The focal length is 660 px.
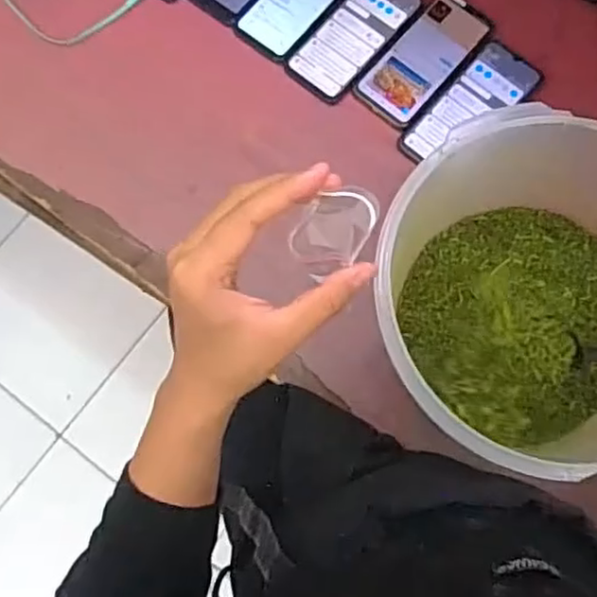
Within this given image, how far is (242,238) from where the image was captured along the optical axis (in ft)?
1.085

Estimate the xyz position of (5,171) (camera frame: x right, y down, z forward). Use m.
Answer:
(-0.315, -0.143, 0.744)

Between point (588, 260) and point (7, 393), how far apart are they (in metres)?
1.364

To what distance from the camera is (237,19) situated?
0.750 m

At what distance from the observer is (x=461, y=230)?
0.617 metres

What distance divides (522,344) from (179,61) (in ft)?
1.716

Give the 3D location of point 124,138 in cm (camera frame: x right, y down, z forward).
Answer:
(-18.9, -18.2, 74.4)

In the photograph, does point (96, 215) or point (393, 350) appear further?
point (96, 215)

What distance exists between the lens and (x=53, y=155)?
0.738 meters

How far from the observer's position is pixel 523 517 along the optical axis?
1.414 feet

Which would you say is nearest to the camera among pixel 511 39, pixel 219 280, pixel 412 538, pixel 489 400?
pixel 219 280

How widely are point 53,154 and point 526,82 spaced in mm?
526

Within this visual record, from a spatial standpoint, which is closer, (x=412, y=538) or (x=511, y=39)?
(x=412, y=538)

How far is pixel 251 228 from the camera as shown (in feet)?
1.078

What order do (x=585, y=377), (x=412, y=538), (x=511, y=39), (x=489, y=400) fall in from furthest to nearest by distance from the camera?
(x=511, y=39) > (x=585, y=377) > (x=489, y=400) > (x=412, y=538)

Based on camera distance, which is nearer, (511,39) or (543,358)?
(543,358)

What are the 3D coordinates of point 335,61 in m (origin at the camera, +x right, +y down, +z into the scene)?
(0.045, -0.270, 0.722)

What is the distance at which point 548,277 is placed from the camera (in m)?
0.596

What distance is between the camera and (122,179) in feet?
2.441

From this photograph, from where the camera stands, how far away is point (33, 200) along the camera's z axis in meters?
0.743

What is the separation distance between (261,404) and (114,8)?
0.489m

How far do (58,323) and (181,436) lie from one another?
4.278ft

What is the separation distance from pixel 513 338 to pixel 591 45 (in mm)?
456
